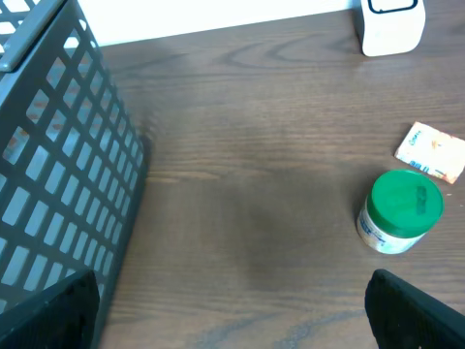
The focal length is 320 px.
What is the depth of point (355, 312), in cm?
34.0
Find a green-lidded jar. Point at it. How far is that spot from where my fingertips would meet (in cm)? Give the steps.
Where the fingertips would meet: at (226, 286), depth ~ 9.5 cm
Green-lidded jar: at (400, 213), depth ~ 29.6 cm
Ahead = object depth - fingertip depth = 29.6 - 9.5 = 20.1 cm
Right of the fingertips ~ 16.3 cm
Down from the fingertips ~ 0.3 cm
Total distance = sqrt(ahead**2 + right**2 + down**2) = sqrt(20.1**2 + 16.3**2 + 0.3**2) = 25.9 cm
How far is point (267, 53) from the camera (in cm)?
56.3
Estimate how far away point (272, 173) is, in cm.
44.1
